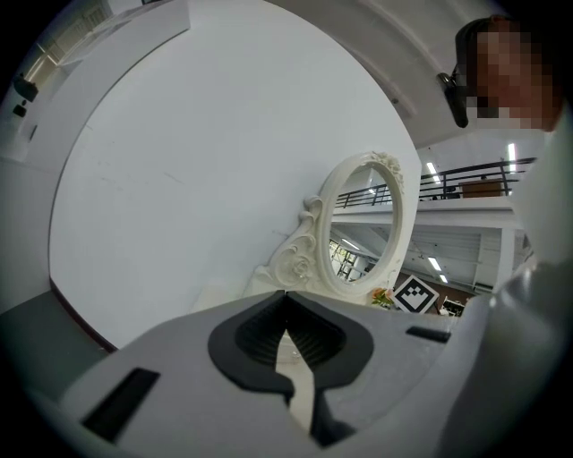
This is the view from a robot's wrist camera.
Say the depth of point column 200, row 302. (in cm) Leave out the unit.
=> 37.6
How far is point column 200, row 302 away from point column 325, row 164? (in cm) Leave out the unit.
=> 68.3
If you stretched a string from point column 206, row 147 straight to point column 315, row 108, how long would it be? (in cm) Leave out the unit.
=> 47.8
What's the distance to point column 243, row 120 from the camera position? (in cm) Leave out the unit.
=> 39.3
How far does point column 206, row 147 lie from the point of view of this shot? (in cm) Leave out the unit.
=> 36.4
